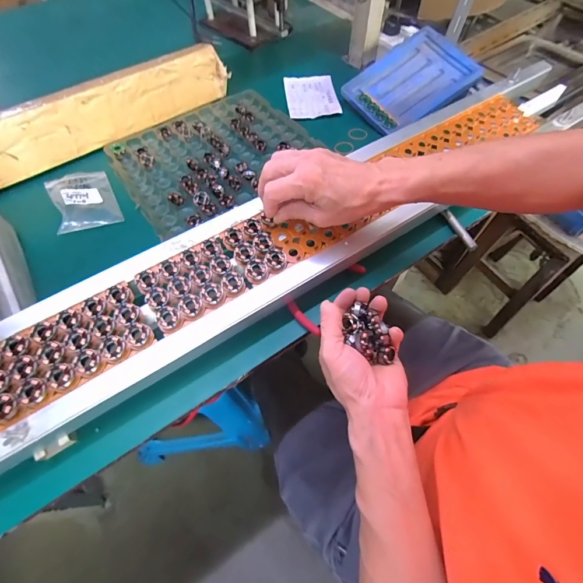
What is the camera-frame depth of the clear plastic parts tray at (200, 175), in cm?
56.8
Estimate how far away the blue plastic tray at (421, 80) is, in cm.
60.4
